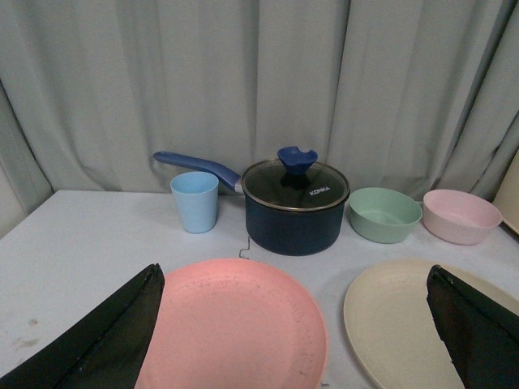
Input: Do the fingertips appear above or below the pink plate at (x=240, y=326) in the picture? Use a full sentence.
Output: The fingertips appear above the pink plate at (x=240, y=326) in the picture.
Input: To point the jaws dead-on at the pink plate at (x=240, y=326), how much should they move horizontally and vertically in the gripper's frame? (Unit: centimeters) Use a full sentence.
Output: To line the gripper up with the pink plate at (x=240, y=326) in its own frame, it should move 3.1 centimeters left and 25.4 centimeters down.
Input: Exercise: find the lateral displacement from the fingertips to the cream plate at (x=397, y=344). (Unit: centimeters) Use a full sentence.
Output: The horizontal offset in the image from the tool tip to the cream plate at (x=397, y=344) is 14.7 centimeters right.
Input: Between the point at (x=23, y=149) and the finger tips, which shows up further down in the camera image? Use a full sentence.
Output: The finger tips are further down in the camera image.
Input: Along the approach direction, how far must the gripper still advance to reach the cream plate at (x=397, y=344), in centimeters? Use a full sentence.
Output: The along-axis distance from the fingertips to the cream plate at (x=397, y=344) works out to 15.4 centimeters.
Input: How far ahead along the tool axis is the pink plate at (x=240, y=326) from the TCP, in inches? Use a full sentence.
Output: The pink plate at (x=240, y=326) lies ahead of the gripper tips, along the gripper axis, by 7.1 inches.
